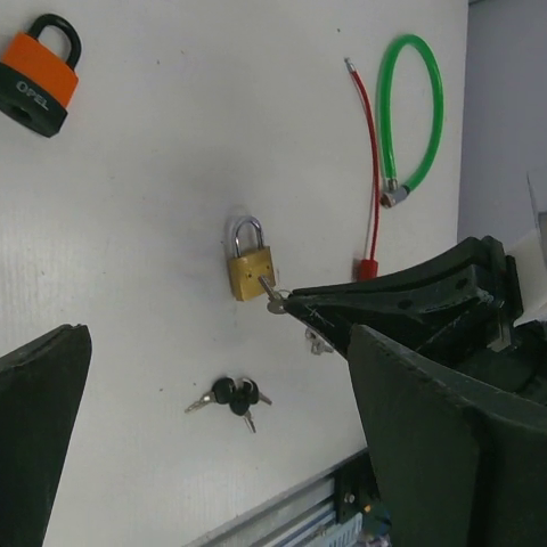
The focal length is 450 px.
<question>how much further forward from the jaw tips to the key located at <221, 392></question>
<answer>Counting only the direction the gripper points, the key located at <221, 392> is ahead of the jaw tips by 9.2 cm.</answer>
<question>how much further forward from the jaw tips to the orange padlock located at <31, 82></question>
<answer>Counting only the direction the gripper points, the orange padlock located at <31, 82> is ahead of the jaw tips by 16.1 cm.</answer>
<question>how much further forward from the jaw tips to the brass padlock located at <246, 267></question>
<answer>Counting only the direction the gripper points, the brass padlock located at <246, 267> is ahead of the jaw tips by 17.6 cm.</answer>
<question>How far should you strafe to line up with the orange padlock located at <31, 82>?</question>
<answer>Taken left-right from the claw, the orange padlock located at <31, 82> is located 10.6 cm to the left.</answer>
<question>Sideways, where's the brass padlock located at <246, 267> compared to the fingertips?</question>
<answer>To be in line with the brass padlock located at <246, 267>, the fingertips should slide 2.4 cm to the right.</answer>
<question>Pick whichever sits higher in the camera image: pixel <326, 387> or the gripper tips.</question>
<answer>In the camera image, the gripper tips appear higher than pixel <326, 387>.</answer>
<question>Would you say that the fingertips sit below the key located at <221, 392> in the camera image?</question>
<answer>No.</answer>
